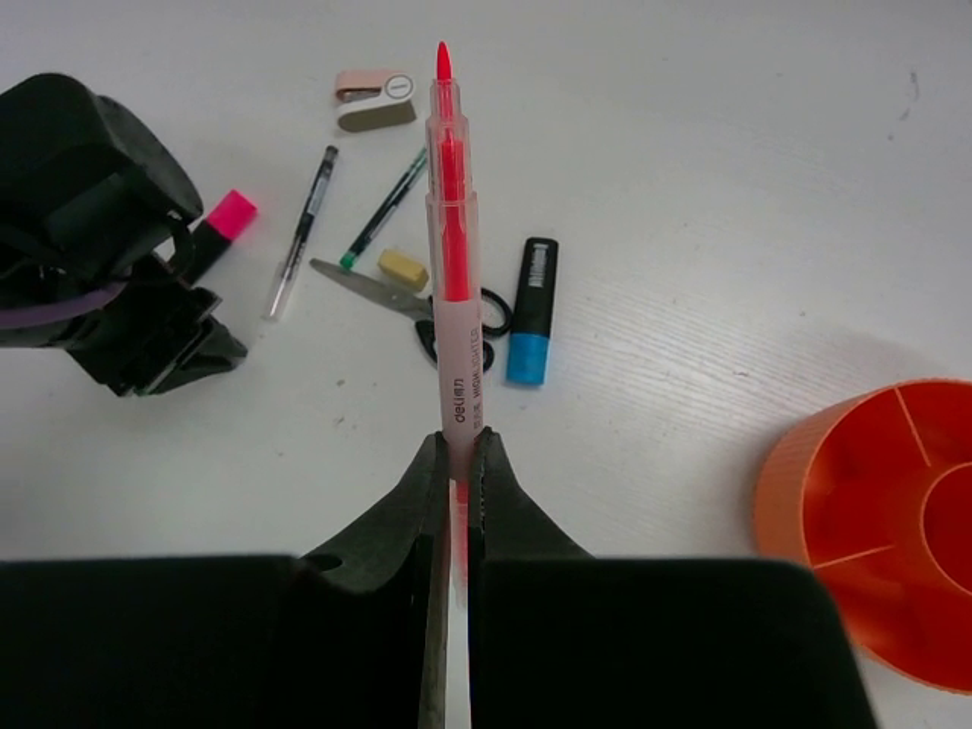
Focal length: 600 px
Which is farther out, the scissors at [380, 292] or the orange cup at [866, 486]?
The scissors

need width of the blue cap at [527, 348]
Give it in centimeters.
~2.4 cm

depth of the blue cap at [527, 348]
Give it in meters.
~0.403 m

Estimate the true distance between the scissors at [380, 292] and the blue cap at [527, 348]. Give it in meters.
~0.117 m

